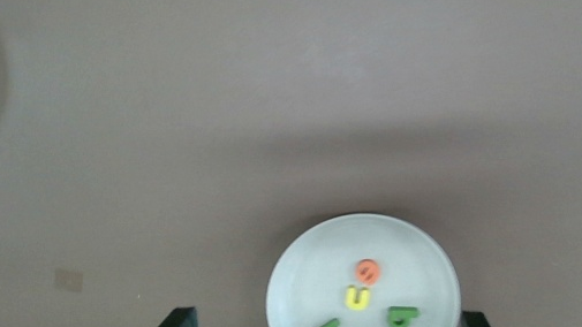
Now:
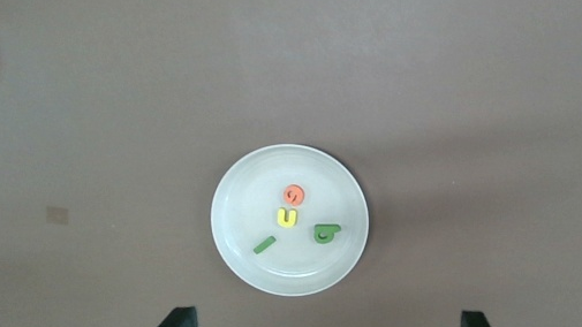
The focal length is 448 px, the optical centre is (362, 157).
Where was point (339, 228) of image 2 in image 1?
[419, 312]
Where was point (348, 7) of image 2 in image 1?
[452, 53]
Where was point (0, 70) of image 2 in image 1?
[11, 101]
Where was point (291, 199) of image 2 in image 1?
[364, 277]
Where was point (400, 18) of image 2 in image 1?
[512, 70]
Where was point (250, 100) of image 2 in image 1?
[323, 156]
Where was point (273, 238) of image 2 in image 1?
[337, 322]
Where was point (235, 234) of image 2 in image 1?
[292, 315]
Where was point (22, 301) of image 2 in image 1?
out of view
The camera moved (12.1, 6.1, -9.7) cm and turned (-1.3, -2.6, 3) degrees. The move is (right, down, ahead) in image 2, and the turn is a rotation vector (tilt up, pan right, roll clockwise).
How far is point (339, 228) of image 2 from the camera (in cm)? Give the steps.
In image 1: (419, 312)
Lens distortion: small
Corrected for the turn = (419, 312) rotated by (1.3, 2.6, -3) degrees = (447, 298)
Disparity in x = 447 - 339 = 108 px
Pixels from centre = 447 - 362 = 85 px
Depth = (focal length * move right - pixels from centre * move ahead) / disparity = (448 * 12.1 - 85 * (-9.7)) / 108 = (5420.8 - (-824.5)) / 108 = 6245.3 / 108 = 57.8 cm
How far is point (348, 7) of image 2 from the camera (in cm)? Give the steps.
In image 1: (452, 53)
Lens distortion: small
Corrected for the turn = (452, 53) rotated by (1.3, 2.6, -3) degrees = (468, 36)
Disparity in x = 468 - 348 = 120 px
Pixels from centre = 468 - 362 = 106 px
Depth = (focal length * move right - pixels from centre * move ahead) / disparity = (448 * 12.1 - 106 * (-9.7)) / 120 = (5420.8 - (-1028.2)) / 120 = 6449 / 120 = 53.7 cm
